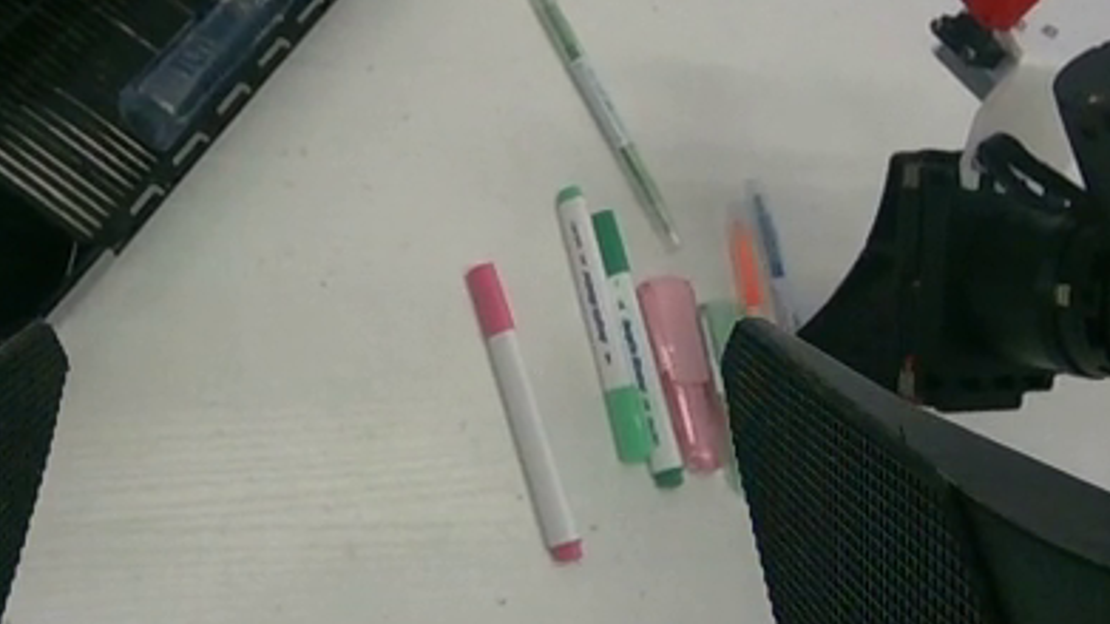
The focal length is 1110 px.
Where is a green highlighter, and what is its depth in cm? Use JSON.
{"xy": [665, 458], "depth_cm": 45.6}
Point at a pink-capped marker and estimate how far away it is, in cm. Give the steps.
Location: (557, 528)
Edge pixels: (479, 268), (570, 564)
Span in the image = sqrt((570 - 479)**2 + (564 - 268)**2) = 310 px
Actual span ~ 12.2 cm
Depth = focal length * actual span / span in the image = 1110 * 12.2 / 310 = 43.7 cm
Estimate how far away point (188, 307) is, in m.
0.41
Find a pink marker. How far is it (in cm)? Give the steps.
Location: (671, 316)
Edge pixels: (661, 278), (711, 468)
Span in the image = sqrt((711 - 661)**2 + (468 - 278)**2) = 196 px
Actual span ~ 8.3 cm
Depth = focal length * actual span / span in the image = 1110 * 8.3 / 196 = 47.0 cm
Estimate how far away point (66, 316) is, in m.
0.39
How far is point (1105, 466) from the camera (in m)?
0.56
